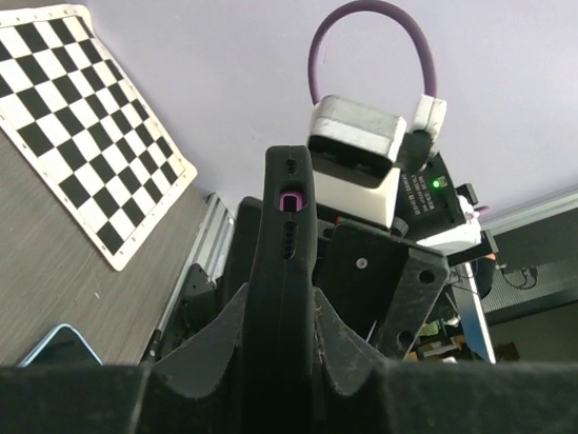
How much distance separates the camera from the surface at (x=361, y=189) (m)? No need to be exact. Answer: It's about 0.24 m away.
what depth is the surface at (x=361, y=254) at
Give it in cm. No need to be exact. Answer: I'd say 24 cm.
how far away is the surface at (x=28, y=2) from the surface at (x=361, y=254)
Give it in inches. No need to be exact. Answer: Roughly 25 in in a straight line.
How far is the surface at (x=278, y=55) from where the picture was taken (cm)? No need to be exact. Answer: Around 77 cm.
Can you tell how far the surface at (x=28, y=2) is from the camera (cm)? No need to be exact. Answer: Close to 62 cm.
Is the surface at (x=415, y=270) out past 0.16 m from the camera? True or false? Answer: True
